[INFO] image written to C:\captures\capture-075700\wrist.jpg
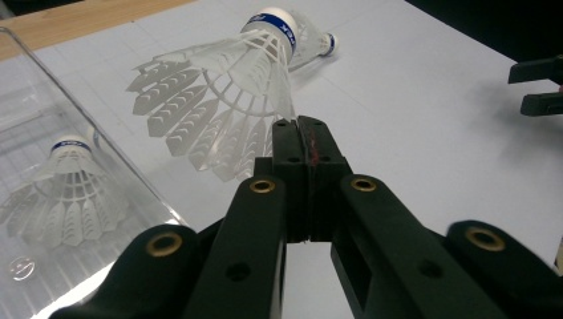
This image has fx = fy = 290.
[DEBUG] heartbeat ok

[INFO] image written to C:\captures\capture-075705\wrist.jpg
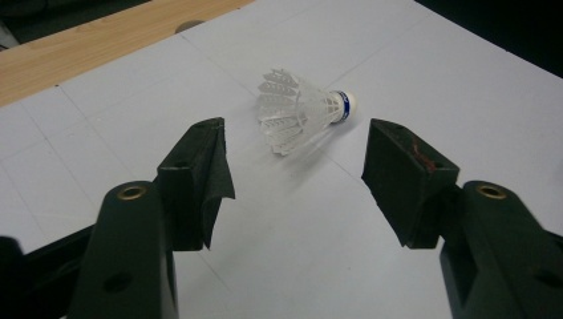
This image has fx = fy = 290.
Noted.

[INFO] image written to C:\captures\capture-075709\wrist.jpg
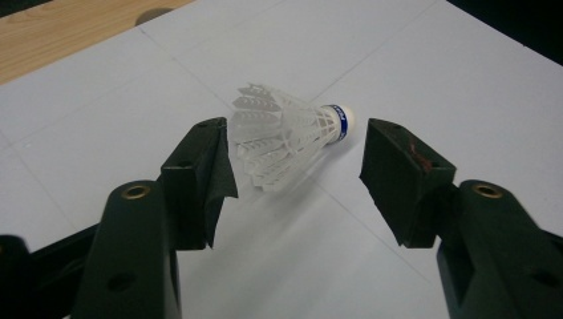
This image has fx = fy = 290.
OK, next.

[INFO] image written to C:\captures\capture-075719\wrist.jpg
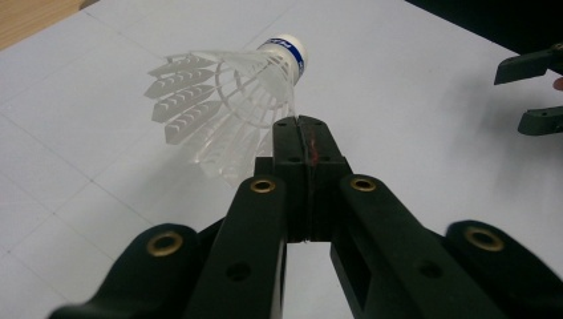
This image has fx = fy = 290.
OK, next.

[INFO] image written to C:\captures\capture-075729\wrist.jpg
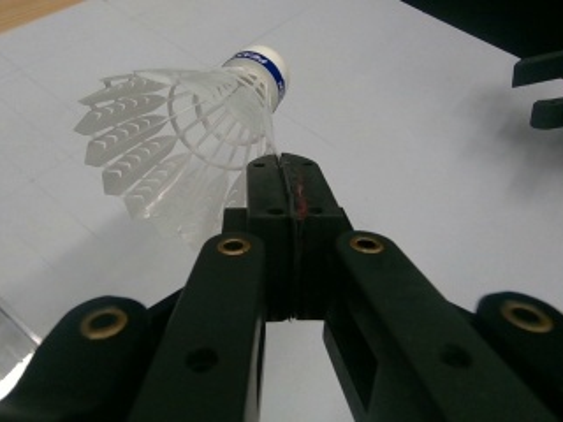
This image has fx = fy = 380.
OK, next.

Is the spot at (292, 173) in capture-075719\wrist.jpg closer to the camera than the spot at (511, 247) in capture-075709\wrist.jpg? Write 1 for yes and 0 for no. 0
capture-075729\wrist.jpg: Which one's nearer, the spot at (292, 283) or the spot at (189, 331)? The spot at (189, 331).
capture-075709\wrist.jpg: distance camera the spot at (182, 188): 7.9 centimetres.
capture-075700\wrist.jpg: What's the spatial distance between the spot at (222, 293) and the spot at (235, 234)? 1.4 centimetres.
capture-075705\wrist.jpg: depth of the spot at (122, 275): 5.4 centimetres.
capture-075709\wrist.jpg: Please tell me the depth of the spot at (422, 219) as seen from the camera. 8.3 centimetres.
